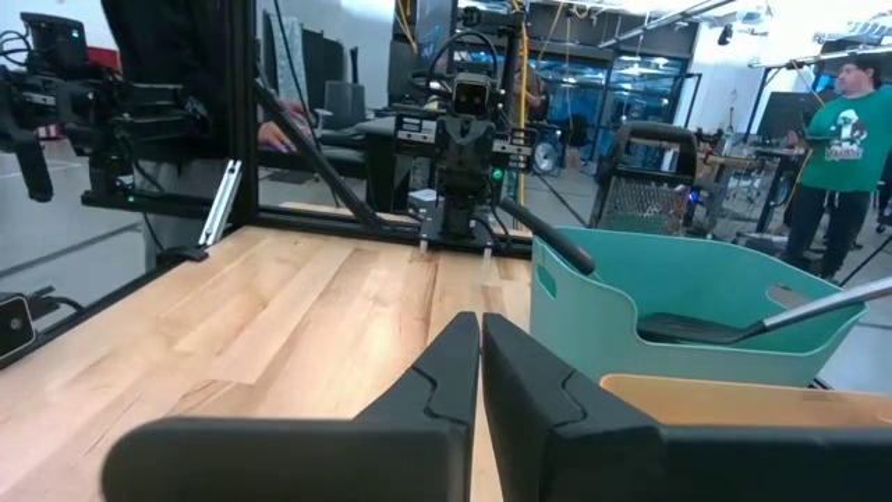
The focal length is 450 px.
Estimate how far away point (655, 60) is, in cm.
537.6
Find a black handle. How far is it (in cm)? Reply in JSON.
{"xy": [555, 239], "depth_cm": 46.9}
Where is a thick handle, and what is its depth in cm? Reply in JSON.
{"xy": [874, 290], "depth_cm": 37.7}
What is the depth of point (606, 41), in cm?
551.4
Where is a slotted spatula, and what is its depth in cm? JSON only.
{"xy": [666, 328], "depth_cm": 45.5}
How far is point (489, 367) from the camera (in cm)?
8.9
